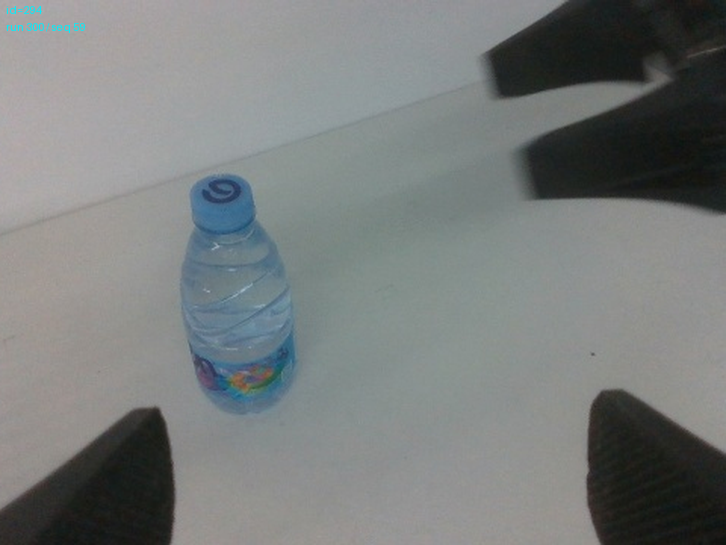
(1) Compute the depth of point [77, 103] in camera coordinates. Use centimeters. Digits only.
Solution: 54.5
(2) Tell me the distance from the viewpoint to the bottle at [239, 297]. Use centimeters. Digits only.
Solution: 37.9
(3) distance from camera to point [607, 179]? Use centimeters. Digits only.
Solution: 23.5
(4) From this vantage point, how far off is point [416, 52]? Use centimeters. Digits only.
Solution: 68.9
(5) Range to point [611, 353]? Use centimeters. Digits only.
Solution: 51.2
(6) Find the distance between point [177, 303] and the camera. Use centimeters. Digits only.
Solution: 54.9
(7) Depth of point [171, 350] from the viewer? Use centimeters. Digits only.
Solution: 51.4
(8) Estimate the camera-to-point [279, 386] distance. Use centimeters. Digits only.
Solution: 45.2
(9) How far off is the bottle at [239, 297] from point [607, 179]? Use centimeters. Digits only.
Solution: 21.4
